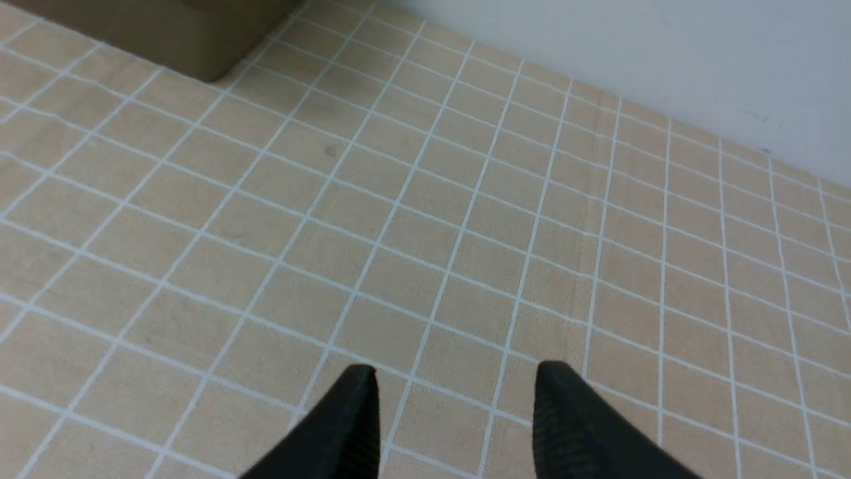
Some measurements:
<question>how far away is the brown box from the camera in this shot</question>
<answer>around 39.8 cm</answer>
